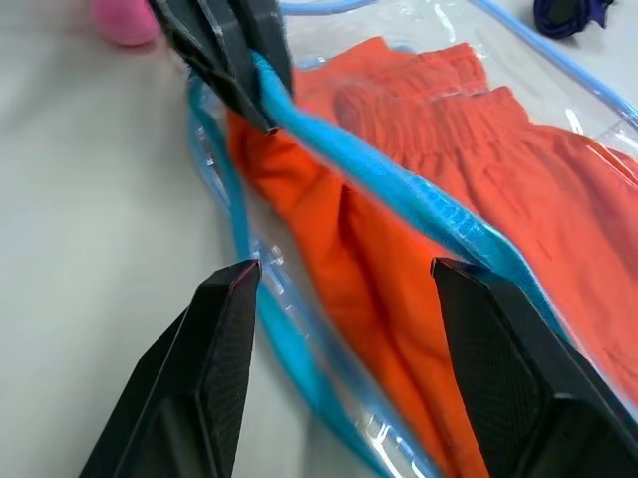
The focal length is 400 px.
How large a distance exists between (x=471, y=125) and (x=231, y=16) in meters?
0.143

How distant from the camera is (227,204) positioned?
0.551 ft

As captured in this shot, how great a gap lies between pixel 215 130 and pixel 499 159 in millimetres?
139

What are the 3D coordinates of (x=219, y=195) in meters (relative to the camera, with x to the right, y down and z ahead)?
(-0.041, -0.019, 0.171)

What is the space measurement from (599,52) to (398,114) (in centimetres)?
28.1

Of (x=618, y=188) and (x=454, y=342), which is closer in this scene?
(x=454, y=342)

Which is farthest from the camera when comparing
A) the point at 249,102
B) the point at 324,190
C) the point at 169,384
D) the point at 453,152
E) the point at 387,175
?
the point at 453,152

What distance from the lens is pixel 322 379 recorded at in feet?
0.424

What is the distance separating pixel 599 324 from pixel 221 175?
0.557ft

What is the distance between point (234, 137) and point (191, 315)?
0.338 feet

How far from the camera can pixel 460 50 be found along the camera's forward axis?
23.8 centimetres

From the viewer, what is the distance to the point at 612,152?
0.219 m

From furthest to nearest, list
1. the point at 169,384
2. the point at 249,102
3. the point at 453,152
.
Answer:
the point at 453,152 → the point at 249,102 → the point at 169,384

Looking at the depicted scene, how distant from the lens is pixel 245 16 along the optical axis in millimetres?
108

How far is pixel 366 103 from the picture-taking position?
19.4 centimetres

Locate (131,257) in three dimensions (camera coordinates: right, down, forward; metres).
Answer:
(-0.070, 0.007, 0.150)

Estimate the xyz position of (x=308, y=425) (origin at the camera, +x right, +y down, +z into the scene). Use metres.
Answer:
(-0.002, 0.059, 0.124)

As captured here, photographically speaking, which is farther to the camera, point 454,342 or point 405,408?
point 405,408

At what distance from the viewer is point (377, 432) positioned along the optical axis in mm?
123

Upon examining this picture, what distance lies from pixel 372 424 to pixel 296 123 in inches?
3.73

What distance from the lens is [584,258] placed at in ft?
0.583

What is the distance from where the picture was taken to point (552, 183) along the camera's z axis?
0.198 m
